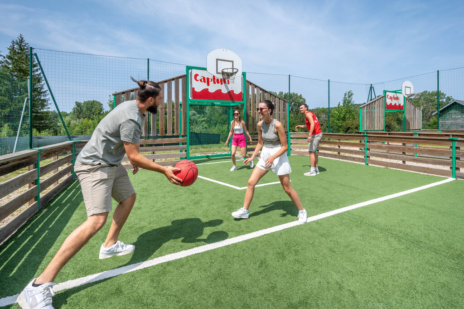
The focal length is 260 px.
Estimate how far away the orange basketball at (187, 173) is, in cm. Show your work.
Endpoints: (186, 159), (186, 186)
Real size ≈ 32.2 cm
Size in pixels = 186 - 159 = 27 px
Distance from the camera = focal length · real size / size in pixels = 260 · 32.2 / 27 = 310.1 cm
